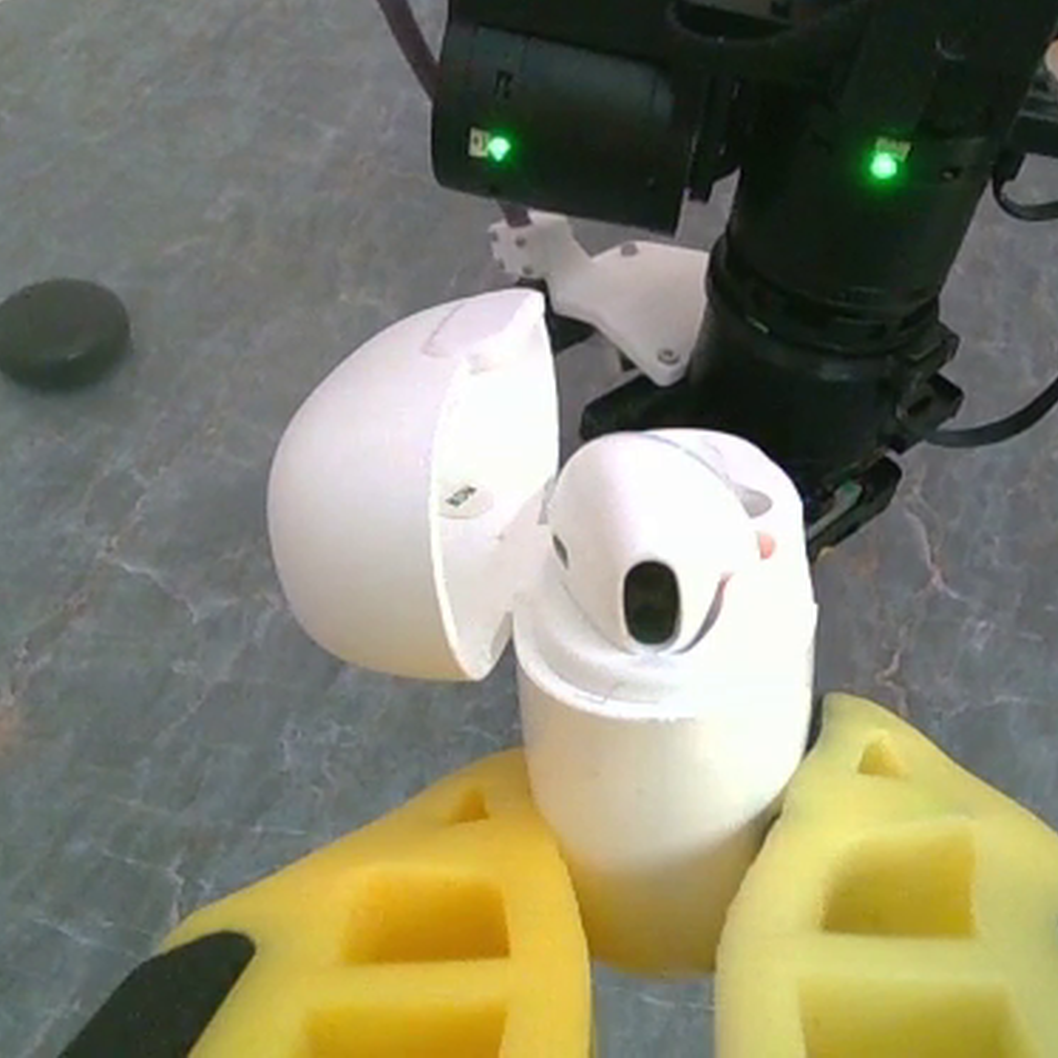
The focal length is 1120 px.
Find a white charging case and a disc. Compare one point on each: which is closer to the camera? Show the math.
White charging case: at (653, 733), depth ≈ 6.8 cm
Disc: at (55, 330), depth ≈ 41.5 cm
Depths: 6.8 < 41.5
Closer: white charging case
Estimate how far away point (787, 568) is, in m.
0.08
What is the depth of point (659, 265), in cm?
34.5
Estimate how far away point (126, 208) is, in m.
0.49
